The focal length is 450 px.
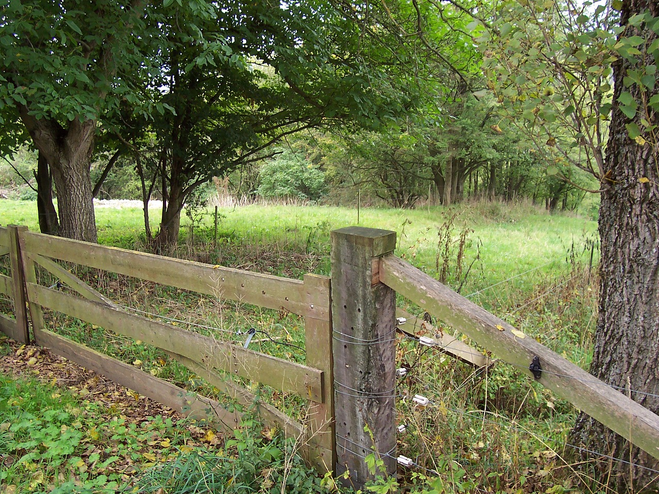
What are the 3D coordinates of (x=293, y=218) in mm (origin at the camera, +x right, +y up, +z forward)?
(-1112, 894, 14080)

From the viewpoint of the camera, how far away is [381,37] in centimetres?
735

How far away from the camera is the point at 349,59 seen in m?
7.45

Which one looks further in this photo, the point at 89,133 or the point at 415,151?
the point at 415,151

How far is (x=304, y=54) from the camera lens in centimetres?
641

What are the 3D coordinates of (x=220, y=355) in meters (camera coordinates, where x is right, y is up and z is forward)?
(-0.67, -0.67, 2.79)

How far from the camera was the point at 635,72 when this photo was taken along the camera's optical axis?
2.06m

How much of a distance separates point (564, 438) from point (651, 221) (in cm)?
141

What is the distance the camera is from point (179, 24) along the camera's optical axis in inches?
248

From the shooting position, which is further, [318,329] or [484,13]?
[484,13]

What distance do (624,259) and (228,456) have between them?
2.45 metres

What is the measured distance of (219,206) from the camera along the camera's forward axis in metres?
17.1

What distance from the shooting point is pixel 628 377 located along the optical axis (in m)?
2.39

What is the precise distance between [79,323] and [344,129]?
6207mm

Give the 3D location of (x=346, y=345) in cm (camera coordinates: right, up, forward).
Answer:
(9, -50, 228)

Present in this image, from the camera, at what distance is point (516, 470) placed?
2334 mm

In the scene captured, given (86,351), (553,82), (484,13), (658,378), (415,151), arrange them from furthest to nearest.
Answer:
(415,151) > (484,13) > (86,351) > (553,82) > (658,378)

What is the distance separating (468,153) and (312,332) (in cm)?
1974

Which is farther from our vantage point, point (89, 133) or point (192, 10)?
point (89, 133)

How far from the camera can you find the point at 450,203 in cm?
2075

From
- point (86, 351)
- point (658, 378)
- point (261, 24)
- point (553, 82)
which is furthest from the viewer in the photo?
point (261, 24)

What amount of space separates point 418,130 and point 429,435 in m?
7.98

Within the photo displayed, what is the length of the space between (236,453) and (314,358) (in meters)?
0.95
